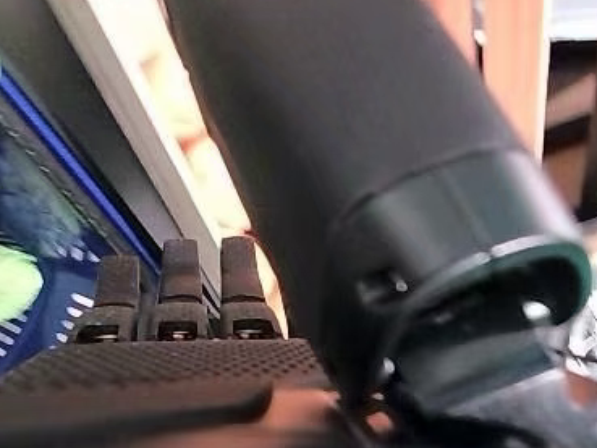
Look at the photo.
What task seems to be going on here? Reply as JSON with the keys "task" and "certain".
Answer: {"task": "unclear, possibly reaching or handling something near a blue container", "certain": false}
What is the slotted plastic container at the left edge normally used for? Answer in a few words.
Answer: Holding or carrying items
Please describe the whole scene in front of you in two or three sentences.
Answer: A thick black cylindrical part runs diagonally across the view, with three dark, jointed fingers beside it at the lower left. A blue slotted plastic container with something pale green in it is at the left edge. Behind are a pale straight bar, a very bright area and some orange-brown upright pieces, all rather blurred.
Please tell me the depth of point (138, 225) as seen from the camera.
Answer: 46.2 cm
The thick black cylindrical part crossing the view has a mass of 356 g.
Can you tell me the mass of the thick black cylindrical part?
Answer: The thick black cylindrical part has a mass of 356 g.
